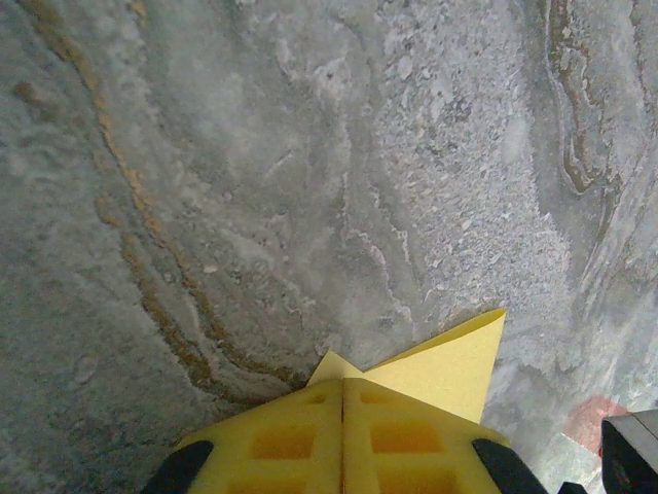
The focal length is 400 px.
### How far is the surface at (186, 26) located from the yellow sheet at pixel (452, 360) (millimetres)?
109 mm

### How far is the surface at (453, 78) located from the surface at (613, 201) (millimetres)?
129 mm

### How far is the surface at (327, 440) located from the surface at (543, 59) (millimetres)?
106 mm

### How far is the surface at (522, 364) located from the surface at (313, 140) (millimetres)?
140 mm

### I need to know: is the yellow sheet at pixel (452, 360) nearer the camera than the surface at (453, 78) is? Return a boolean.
false

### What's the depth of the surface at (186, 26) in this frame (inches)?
2.0 in

